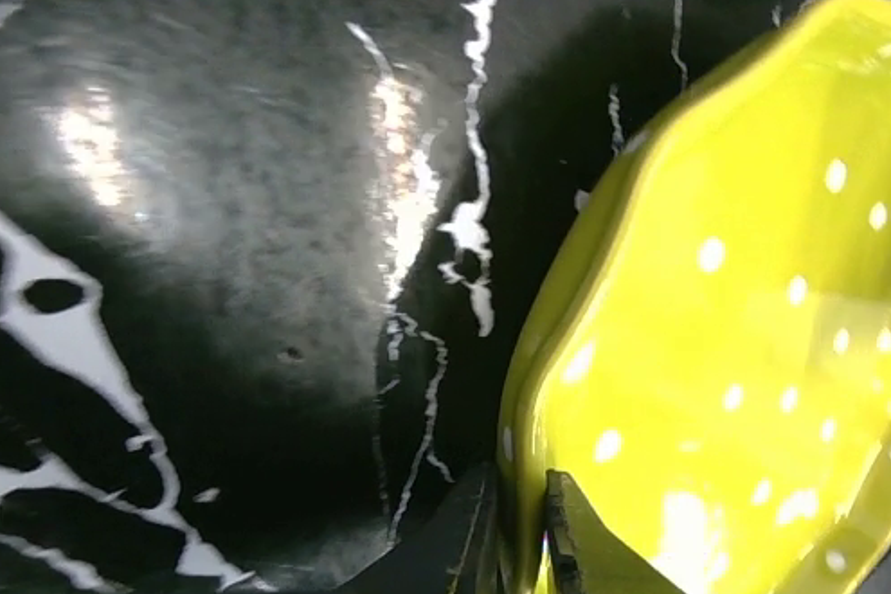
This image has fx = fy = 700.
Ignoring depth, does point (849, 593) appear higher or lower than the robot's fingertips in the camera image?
lower
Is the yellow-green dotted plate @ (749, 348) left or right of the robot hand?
right
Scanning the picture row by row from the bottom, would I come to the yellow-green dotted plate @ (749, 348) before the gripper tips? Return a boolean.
false
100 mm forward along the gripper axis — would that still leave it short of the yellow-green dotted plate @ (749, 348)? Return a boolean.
false
